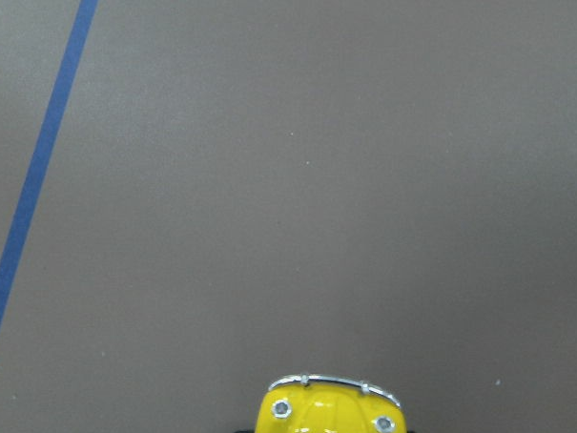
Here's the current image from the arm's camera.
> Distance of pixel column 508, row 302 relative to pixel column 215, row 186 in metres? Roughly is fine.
Roughly 0.15 m.
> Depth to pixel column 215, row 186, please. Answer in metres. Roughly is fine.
Roughly 0.22 m.
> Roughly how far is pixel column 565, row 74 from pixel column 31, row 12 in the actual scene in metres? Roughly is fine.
Roughly 0.29 m.
